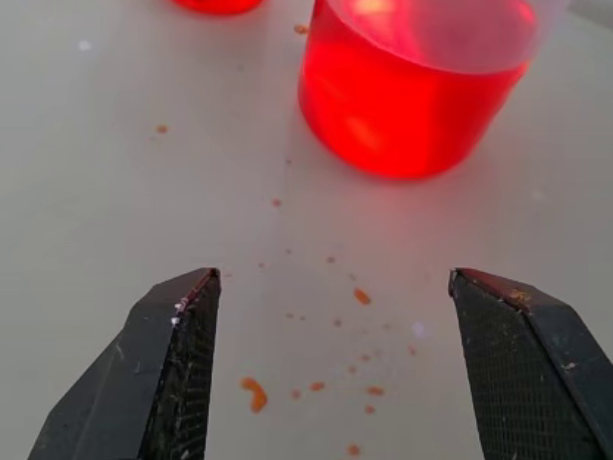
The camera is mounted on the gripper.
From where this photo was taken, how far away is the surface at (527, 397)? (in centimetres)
7.4
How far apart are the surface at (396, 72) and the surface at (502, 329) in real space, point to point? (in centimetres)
14.1
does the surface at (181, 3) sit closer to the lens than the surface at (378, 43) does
no
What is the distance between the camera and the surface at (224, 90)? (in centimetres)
25.8
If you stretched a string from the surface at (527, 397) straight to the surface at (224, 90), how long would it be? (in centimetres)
21.2
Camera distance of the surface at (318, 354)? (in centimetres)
19.2
